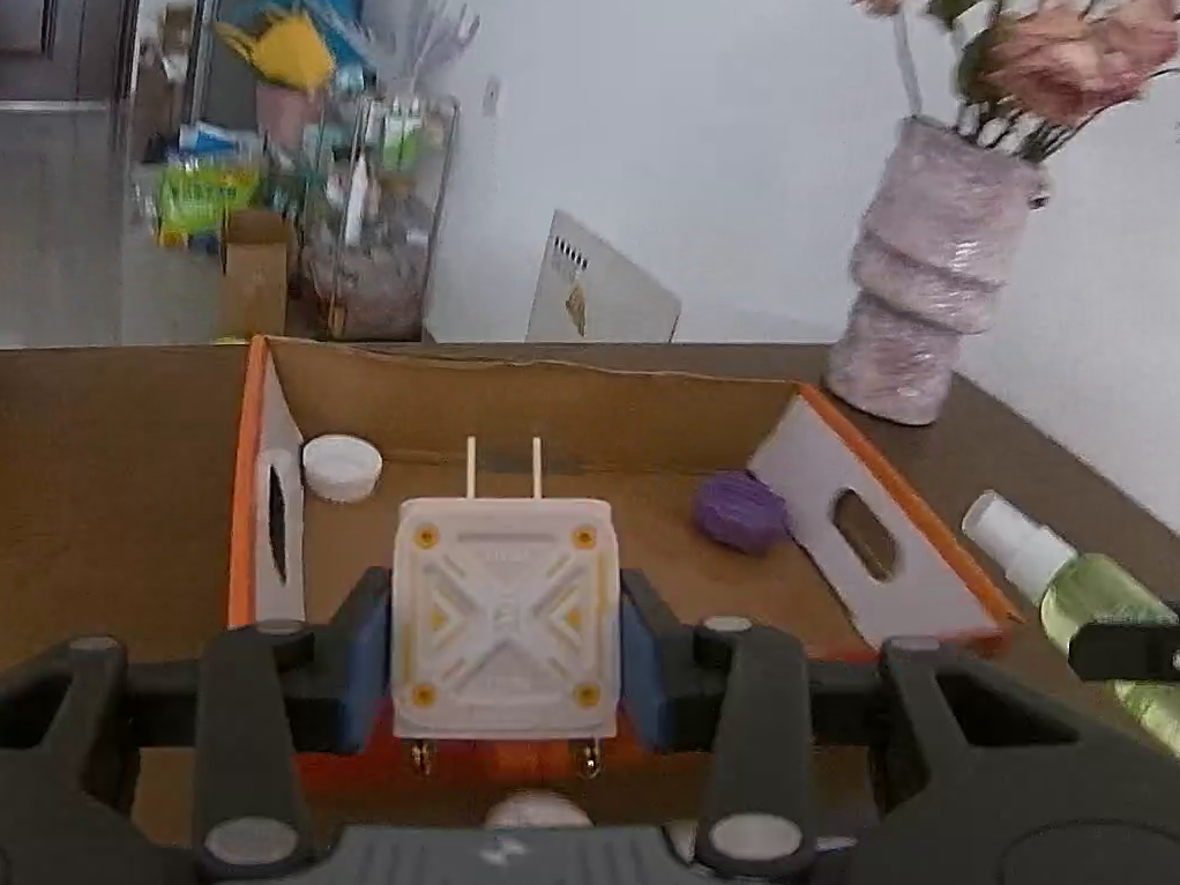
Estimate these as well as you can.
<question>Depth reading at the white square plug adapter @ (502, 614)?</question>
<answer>~132 mm</answer>
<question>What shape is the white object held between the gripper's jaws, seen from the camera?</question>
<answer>It is roughly square with rounded corners.</answer>
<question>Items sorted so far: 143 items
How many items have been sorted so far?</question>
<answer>So far, 143 items have been sorted.</answer>
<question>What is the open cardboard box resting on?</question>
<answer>It is resting on a brown tabletop.</answer>
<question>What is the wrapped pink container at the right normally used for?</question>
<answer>Holding flowers</answer>
